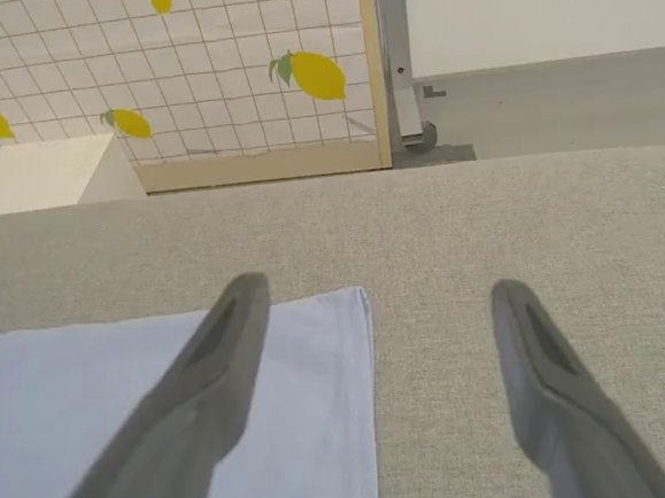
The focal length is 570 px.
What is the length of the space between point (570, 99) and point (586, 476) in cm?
113.9

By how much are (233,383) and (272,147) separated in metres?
0.955

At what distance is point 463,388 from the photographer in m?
0.305

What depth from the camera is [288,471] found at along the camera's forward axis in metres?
0.288

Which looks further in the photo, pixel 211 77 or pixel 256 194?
pixel 211 77

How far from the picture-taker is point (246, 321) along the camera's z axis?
95mm

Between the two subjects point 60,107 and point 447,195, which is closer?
point 447,195

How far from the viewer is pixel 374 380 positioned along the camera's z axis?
1.044 ft

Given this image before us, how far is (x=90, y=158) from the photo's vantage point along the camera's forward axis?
96.4 cm

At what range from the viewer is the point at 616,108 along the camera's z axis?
40.79 inches

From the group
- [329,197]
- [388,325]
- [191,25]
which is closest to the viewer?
[388,325]

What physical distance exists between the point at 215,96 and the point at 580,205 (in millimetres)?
704

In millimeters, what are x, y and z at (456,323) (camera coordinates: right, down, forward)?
(75, 44, 337)

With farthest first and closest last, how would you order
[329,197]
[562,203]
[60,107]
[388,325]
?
[60,107] → [329,197] → [562,203] → [388,325]

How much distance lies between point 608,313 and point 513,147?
2.379 ft

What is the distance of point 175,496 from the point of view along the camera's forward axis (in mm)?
73

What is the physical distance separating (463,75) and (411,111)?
0.649ft

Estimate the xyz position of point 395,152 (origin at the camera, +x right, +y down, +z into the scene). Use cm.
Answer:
(11.8, -17.7, 102.3)

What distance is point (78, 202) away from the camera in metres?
0.888

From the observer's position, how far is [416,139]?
0.993 metres

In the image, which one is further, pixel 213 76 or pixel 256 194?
pixel 213 76

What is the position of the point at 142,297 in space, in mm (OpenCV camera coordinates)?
(-128, 33, 393)

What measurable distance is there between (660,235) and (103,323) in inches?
14.61
